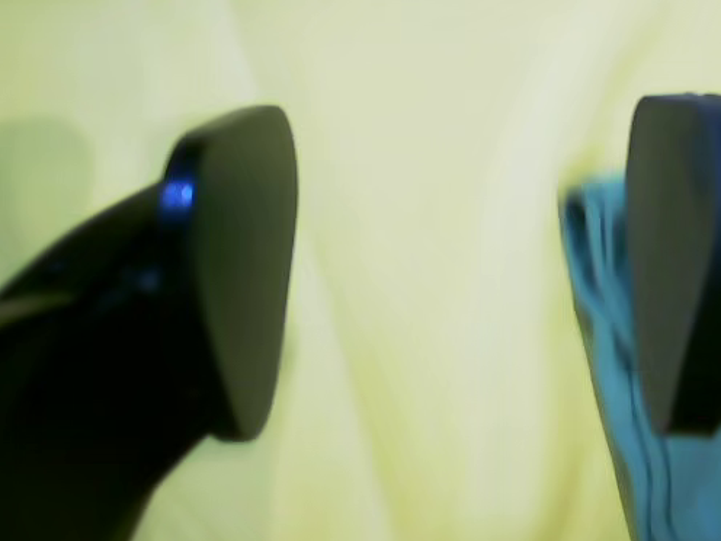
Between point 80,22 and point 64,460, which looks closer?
point 64,460

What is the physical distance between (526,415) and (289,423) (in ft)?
0.258

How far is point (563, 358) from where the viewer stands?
0.272 metres

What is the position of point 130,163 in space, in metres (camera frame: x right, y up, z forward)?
(-0.065, 0.031, 0.238)

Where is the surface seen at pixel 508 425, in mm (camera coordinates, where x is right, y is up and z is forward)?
(50, -51, 263)

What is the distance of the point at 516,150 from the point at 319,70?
0.076 meters

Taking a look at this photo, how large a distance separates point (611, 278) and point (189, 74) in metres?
0.156

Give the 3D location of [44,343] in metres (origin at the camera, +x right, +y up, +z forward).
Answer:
(-0.027, -0.006, 0.075)

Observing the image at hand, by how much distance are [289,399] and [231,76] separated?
0.328ft

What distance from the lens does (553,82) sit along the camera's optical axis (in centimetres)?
29.0

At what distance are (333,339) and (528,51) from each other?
131 millimetres

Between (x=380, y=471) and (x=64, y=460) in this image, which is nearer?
(x=64, y=460)

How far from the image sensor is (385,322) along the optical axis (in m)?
0.256

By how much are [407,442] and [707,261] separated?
0.187 metres

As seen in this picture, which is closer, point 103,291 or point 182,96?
point 103,291

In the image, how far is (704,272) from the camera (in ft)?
0.252

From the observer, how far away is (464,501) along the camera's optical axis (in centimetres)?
25.7

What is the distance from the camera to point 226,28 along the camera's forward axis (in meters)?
0.251

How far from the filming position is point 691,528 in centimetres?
27.1

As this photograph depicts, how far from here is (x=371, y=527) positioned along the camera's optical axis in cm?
24.9

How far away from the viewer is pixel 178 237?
3.28 inches
